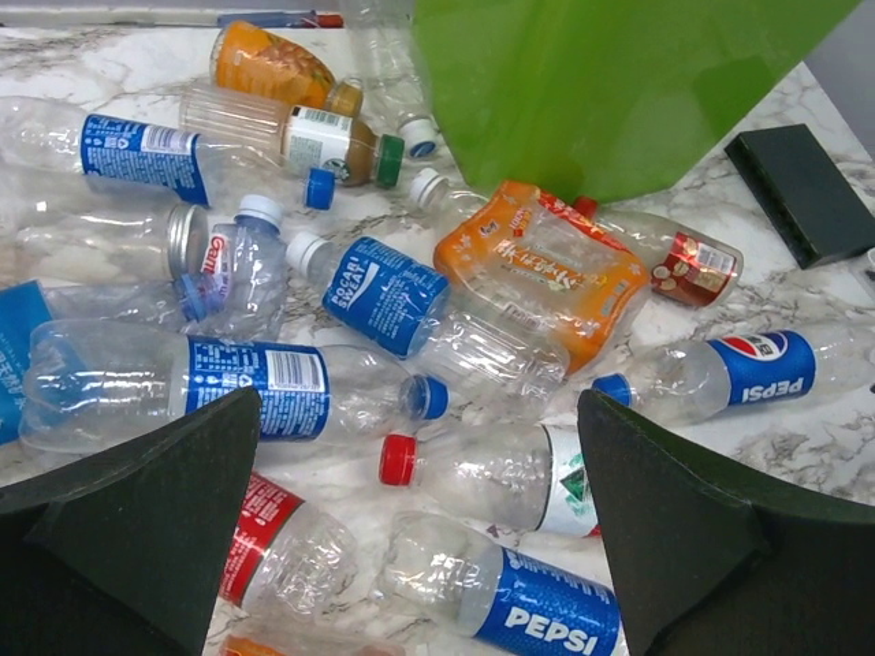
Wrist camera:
How much lateral travel brings the tool tip in line with the blue-labelled bottle at (104, 381) (inches)? Number only. Count right as positive.
Answer: -6.2
What's the sideways correction so the jaws line up with the label at (380, 293) (inches)? Number only. Positive means right.
Answer: -1.3
Would moving the gripper 10 inches in its pointing direction leave it still before the label at (380, 293)?
Answer: Nope.
